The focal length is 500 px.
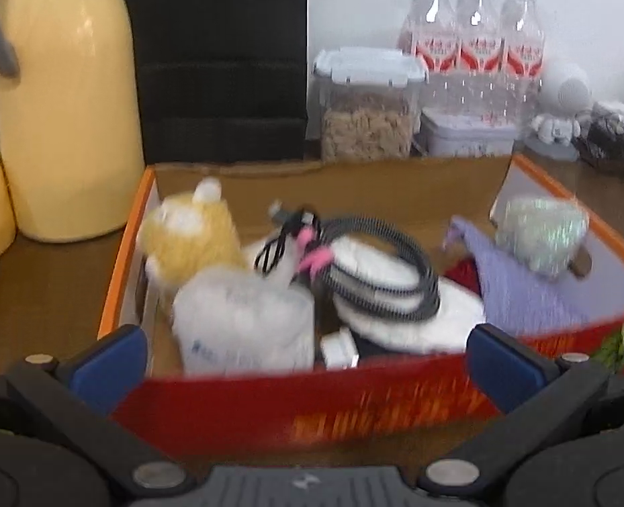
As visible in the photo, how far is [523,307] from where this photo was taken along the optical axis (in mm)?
307

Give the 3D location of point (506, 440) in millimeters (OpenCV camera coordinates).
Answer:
(30, 30, 70)

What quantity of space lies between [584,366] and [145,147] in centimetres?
52.3

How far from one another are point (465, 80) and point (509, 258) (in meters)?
0.329

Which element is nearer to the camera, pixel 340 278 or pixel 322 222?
pixel 340 278

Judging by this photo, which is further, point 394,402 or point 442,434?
point 442,434

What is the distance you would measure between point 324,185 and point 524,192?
18.0 cm

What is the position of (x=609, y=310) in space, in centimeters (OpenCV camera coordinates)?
(20.9, 4.5, 30.9)

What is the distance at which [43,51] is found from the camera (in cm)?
33.1

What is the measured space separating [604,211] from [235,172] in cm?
41.1

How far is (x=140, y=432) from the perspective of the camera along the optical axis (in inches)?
8.94

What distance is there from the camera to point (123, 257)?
279 millimetres

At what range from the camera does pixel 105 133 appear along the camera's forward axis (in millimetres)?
399

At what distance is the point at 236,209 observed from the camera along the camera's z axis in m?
0.421

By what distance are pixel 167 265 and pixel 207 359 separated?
0.197ft

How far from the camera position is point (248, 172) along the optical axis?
0.403 metres

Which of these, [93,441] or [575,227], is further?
[575,227]

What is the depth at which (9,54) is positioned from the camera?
0.311 m

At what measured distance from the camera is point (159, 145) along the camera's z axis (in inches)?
20.93

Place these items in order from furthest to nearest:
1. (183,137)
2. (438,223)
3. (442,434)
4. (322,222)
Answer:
(183,137) > (438,223) > (322,222) > (442,434)

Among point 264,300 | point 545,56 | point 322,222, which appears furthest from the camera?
point 545,56

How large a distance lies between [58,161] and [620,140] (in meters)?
0.703

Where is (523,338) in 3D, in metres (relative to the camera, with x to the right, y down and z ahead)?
(0.105, 0.044, 0.232)
